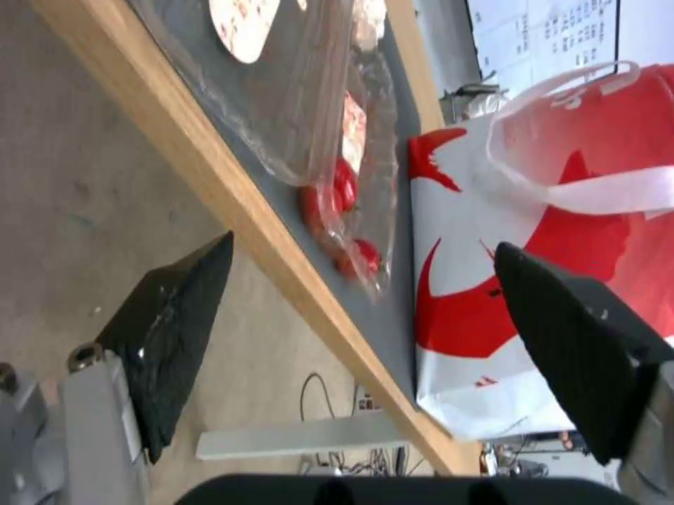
1. If I'm looking through this camera, how far away is point (50, 123)? Round it. Reply in plain English.
Seen from the camera, point (50, 123) lies at a depth of 0.74 m.
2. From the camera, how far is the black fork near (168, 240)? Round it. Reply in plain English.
I don't see a black fork.
3. Tell me the distance from the viewpoint to point (317, 101). Round it. Reply in plain English.
Point (317, 101) lies at roughly 0.22 m from the camera.
4. is point (606, 233) behind the tray near (316, 104) depth-wise
Yes
